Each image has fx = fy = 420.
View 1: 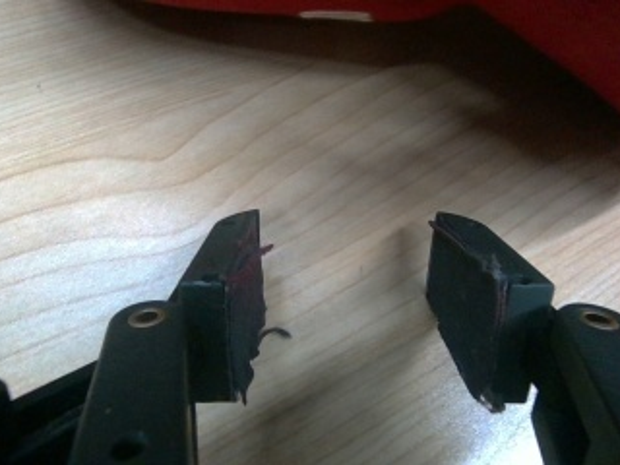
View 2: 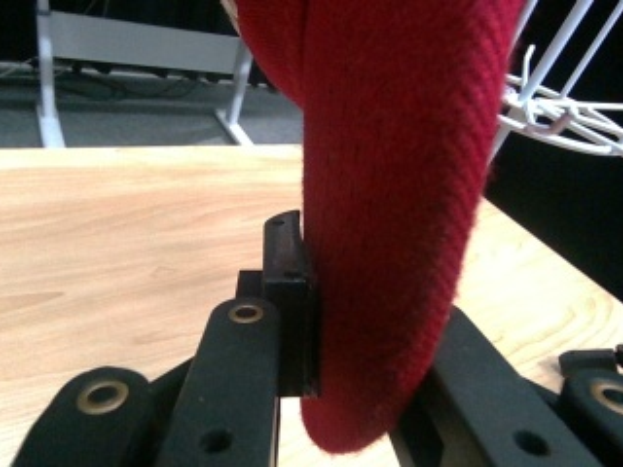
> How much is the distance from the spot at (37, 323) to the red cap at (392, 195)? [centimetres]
27.5
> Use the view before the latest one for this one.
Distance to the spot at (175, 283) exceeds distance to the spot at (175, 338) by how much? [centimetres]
4.5
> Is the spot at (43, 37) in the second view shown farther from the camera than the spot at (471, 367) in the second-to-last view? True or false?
True.
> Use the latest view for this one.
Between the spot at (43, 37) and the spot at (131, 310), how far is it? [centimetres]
140.5
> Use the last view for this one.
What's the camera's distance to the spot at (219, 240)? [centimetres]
37.1
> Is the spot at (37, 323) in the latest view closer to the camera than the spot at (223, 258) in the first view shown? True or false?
False.
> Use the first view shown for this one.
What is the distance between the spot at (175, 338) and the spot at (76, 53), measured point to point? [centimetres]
12.1
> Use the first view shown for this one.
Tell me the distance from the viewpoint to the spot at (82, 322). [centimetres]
10.4
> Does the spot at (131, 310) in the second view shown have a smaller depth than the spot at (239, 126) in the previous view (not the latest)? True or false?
False.
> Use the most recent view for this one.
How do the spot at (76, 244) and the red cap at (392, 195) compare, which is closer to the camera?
red cap at (392, 195)
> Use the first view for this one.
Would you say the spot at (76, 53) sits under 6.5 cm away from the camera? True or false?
False.
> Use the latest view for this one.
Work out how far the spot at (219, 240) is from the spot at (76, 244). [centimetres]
11.5
